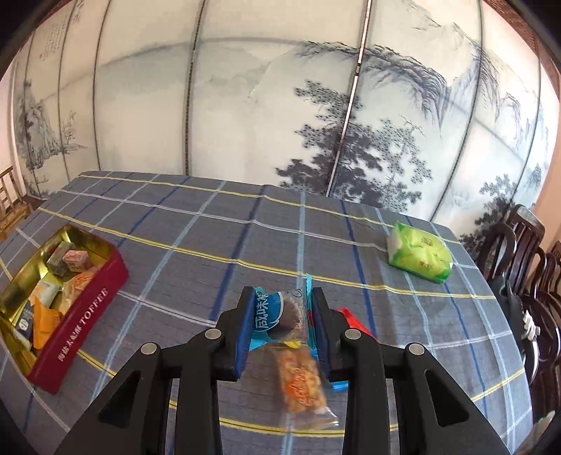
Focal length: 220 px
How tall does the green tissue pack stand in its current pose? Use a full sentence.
In this pose, the height of the green tissue pack is 6.0 cm.
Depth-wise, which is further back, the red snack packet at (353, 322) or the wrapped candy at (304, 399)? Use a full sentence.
Of the red snack packet at (353, 322) and the wrapped candy at (304, 399), the camera is farther from the red snack packet.
